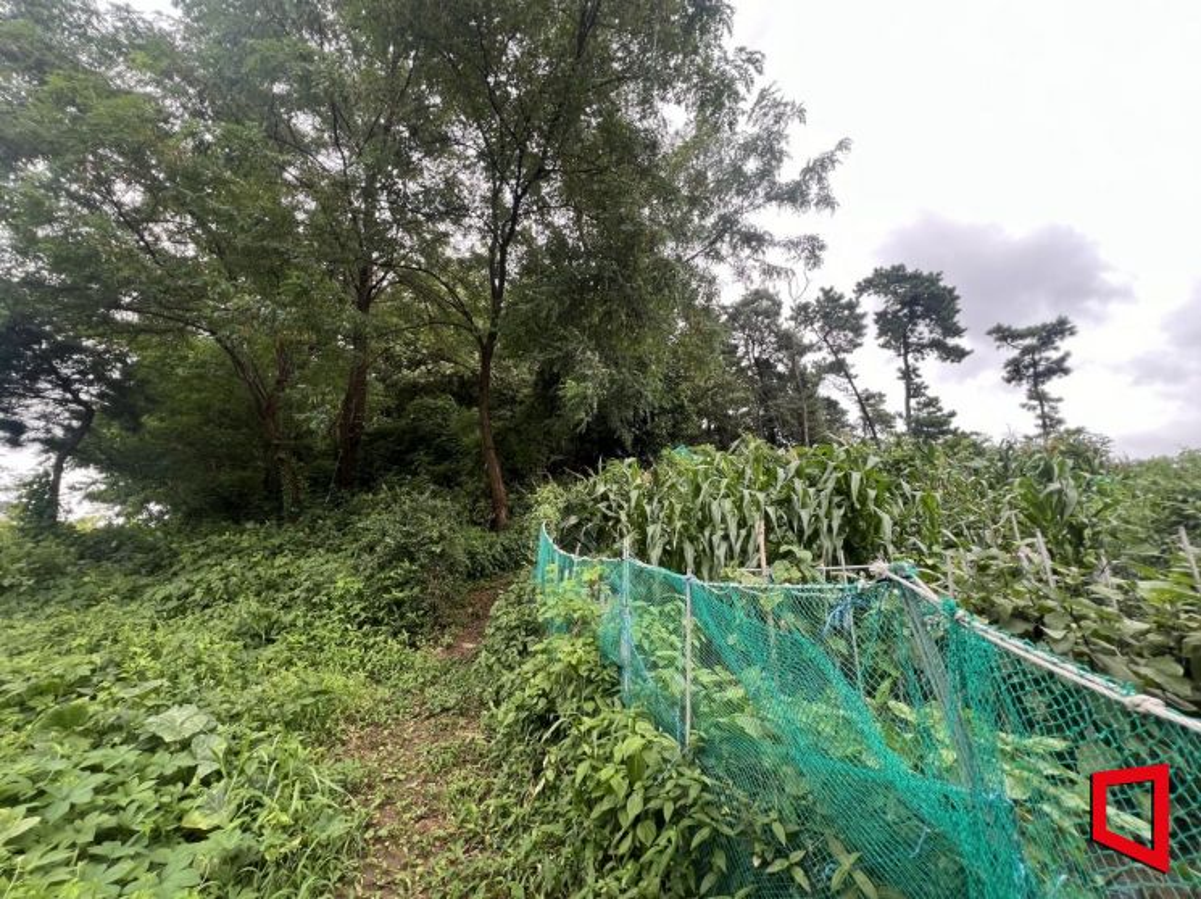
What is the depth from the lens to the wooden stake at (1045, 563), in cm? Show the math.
Edge pixels: (1037, 529), (1054, 590)
Physical span parallel to the image plane ~ 27.7 cm
Span in the image = sqrt((1054 - 1037)**2 + (590 - 529)**2) = 63 px
Focal length ~ 480 px
Distance from the camera = focal length * physical span / span in the image = 480 * 27.7 / 63 = 211.0 cm
